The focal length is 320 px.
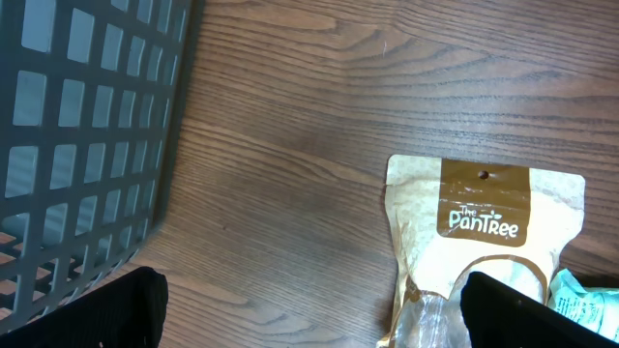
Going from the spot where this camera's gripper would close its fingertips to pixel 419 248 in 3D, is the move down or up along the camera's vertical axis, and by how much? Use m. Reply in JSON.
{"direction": "down", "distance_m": 0.026}

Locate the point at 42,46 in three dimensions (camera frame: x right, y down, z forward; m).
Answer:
(-0.126, -0.060, 0.146)

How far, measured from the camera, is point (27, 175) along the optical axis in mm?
156

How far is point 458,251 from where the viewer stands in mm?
250

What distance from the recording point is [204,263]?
12.95 inches

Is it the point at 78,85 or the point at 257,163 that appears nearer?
the point at 78,85

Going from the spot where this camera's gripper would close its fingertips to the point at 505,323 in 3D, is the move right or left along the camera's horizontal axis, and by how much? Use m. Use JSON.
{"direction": "right", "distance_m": 0.048}

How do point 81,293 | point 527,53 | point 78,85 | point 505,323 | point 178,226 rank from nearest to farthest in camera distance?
1. point 505,323
2. point 78,85
3. point 81,293
4. point 527,53
5. point 178,226

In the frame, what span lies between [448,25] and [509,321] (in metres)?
0.254

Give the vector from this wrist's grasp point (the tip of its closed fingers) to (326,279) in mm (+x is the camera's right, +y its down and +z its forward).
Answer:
(16, 68, 210)

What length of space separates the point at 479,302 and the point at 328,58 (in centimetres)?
24.1

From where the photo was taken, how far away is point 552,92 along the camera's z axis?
25.1 cm

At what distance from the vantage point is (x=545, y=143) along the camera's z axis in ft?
0.838

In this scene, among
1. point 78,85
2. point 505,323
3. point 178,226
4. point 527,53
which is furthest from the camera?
point 178,226

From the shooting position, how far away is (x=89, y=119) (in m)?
0.184

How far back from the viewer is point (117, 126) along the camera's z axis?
210 mm

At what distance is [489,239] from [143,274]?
0.249 meters

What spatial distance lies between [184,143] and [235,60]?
9.7cm

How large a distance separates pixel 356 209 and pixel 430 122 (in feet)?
0.331

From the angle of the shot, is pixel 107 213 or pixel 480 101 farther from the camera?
pixel 480 101

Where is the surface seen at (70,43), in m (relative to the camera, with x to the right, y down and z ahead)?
(-0.123, -0.067, 0.159)

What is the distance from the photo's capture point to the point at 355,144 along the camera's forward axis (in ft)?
0.935

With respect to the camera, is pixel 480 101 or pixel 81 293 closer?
pixel 81 293

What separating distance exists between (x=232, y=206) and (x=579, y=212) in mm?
302

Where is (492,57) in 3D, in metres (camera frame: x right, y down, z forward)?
(0.149, -0.097, 0.256)

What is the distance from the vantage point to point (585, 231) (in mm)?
257

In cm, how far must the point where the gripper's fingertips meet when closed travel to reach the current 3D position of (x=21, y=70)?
15.8
